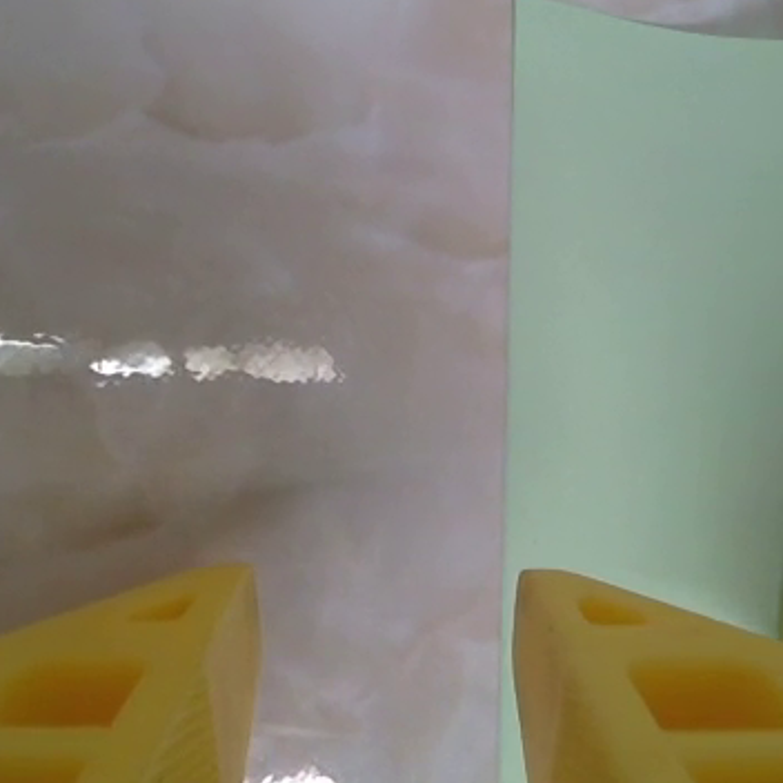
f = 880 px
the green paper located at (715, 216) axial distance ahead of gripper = 7.4 cm
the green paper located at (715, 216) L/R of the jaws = right
